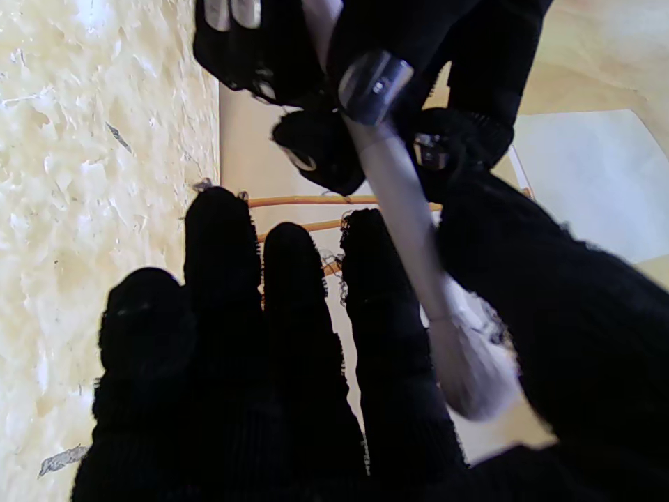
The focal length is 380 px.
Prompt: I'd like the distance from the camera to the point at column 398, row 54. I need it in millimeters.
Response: ~79 millimeters

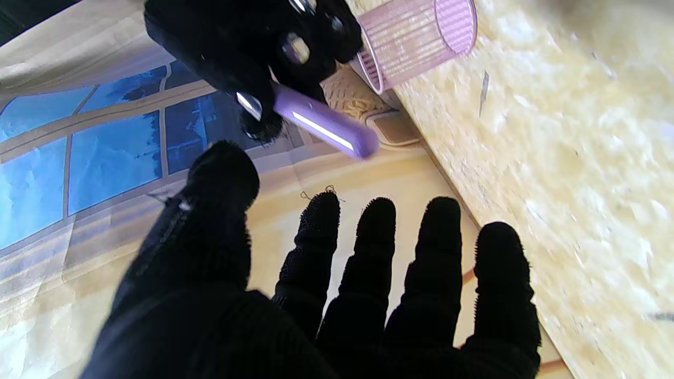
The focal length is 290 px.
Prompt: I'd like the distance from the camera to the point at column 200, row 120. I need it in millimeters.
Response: ~685 millimeters

